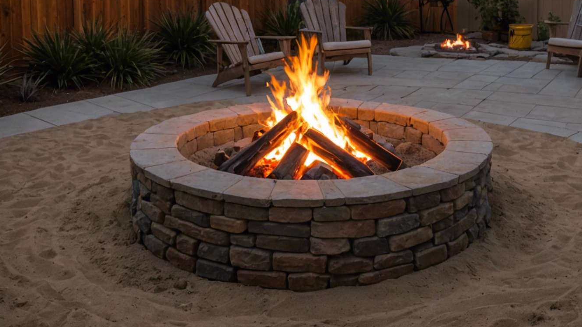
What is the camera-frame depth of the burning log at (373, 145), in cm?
313.9
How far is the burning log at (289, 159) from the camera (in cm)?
290.0
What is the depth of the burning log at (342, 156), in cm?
293.2
